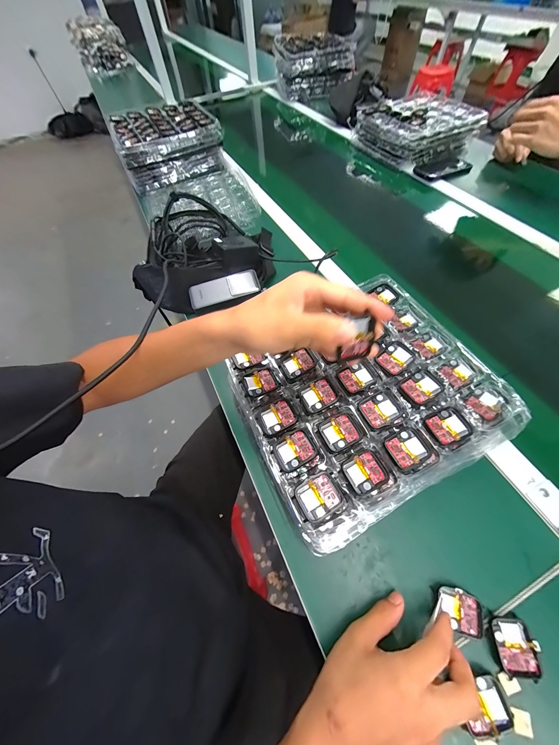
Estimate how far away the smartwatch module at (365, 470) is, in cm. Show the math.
Edges: (354, 456), (374, 490)
Real size ≈ 4.1 cm
Size in pixels = √((374 − 354)² + (490 − 456)²) = 39 px
Focal length ≈ 250 px
Distance from the camera = focal length × real size ÷ size in pixels = 250 × 4.1 ÷ 39 = 26.3 cm
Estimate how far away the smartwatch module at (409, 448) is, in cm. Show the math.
Edges: (396, 433), (420, 469)
Real size ≈ 4.7 cm
Size in pixels = √((420 − 396)² + (469 − 433)²) = 43 px
Distance from the camera = focal length × real size ÷ size in pixels = 250 × 4.7 ÷ 43 = 27.3 cm
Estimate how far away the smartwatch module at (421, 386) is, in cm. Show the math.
Edges: (407, 399), (433, 377)
Real size ≈ 4.1 cm
Size in pixels = √((433 − 407)² + (399 − 377)²) = 34 px
Distance from the camera = focal length × real size ÷ size in pixels = 250 × 4.1 ÷ 34 = 30.1 cm
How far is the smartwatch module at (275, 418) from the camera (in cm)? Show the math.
Edges: (261, 427), (291, 409)
Real size ≈ 4.3 cm
Size in pixels = √((291 − 261)² + (427 − 409)²) = 35 px
Distance from the camera = focal length × real size ÷ size in pixels = 250 × 4.3 ÷ 35 = 30.7 cm
